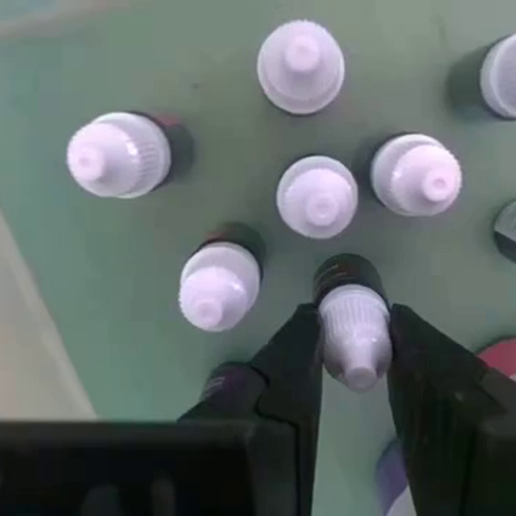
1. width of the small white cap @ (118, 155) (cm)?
2.1
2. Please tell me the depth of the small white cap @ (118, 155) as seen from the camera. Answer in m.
0.092
